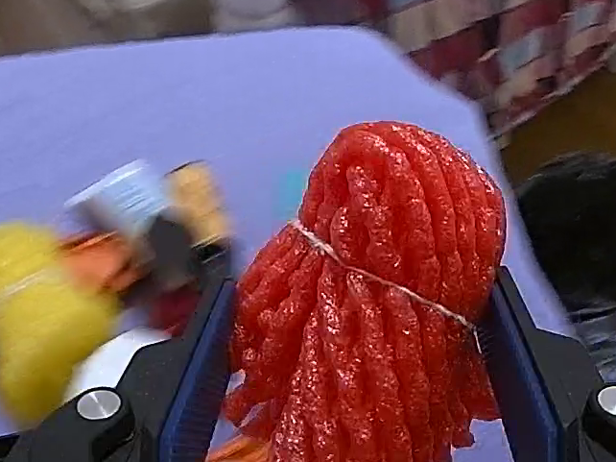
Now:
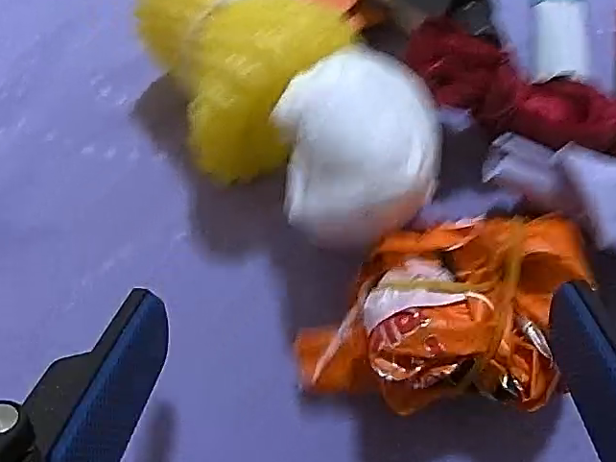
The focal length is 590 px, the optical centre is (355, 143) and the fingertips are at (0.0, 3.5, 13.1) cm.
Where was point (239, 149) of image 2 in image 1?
[39, 407]
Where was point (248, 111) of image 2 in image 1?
[38, 382]
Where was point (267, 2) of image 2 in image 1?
[40, 295]
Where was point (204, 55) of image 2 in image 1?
[3, 335]
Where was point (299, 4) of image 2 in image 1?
[64, 294]
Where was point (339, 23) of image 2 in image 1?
[99, 300]
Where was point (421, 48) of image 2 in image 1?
[168, 310]
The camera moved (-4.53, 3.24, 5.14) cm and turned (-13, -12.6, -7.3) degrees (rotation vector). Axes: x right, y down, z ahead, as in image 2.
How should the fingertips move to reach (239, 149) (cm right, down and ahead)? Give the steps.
Same point in image 1: (39, 407)
Lens distortion: too large to triangulate
Estimated depth ≈ 15.0 cm
Right of the camera = (x - centre x) * depth / focal length = (239 - 355) * 15.0 / 590 = -2.9 cm
Down from the camera = (y - centre y) * depth / focal length = (149 - 143) * 15.0 / 590 = 0.2 cm
From the fingertips = (right, down, depth) - fingertips = (-2.9, 0.2, 15.0) - (0.0, 3.5, 13.1) = (-2.9, -3.3, 1.9) cm
Between the fingers? no
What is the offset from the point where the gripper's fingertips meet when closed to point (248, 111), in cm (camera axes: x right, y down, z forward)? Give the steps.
Same point in image 1: (38, 382)
Lens distortion: too large to triangulate
Estimated depth ≈ 14.1 cm
Right of the camera = (x - centre x) * depth / focal length = (248 - 355) * 14.1 / 590 = -2.6 cm
Down from the camera = (y - centre y) * depth / focal length = (111 - 143) * 14.1 / 590 = -0.8 cm
From the fingertips = (right, down, depth) - fingertips = (-2.6, -0.8, 14.1) - (0.0, 3.5, 13.1) = (-2.6, -4.3, 1.0) cm
Between the fingers? no
